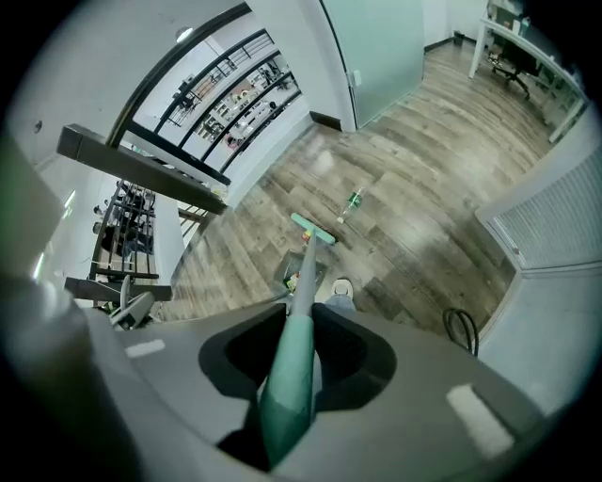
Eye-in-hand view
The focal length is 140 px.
<question>Where along the depth axis is the spot at (211,194), counting from the camera, in inches? Return JSON.</question>
<answer>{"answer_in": 38.2}</answer>
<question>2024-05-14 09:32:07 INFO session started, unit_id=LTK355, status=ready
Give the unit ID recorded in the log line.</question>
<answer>LTK355</answer>
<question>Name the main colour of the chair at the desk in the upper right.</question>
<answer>Black</answer>
<question>distance from camera to the broom seen at (303,274), in inches? Return JSON.</question>
<answer>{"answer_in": 5.6}</answer>
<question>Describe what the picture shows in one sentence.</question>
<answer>A fisheye view from a gripper shows it holding a green-handled broom over a wood-look floor with a plastic bottle and a dustpan, beside a railing overlooking a lower level.</answer>
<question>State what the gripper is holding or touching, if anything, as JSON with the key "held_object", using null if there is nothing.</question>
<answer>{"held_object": "broom handle"}</answer>
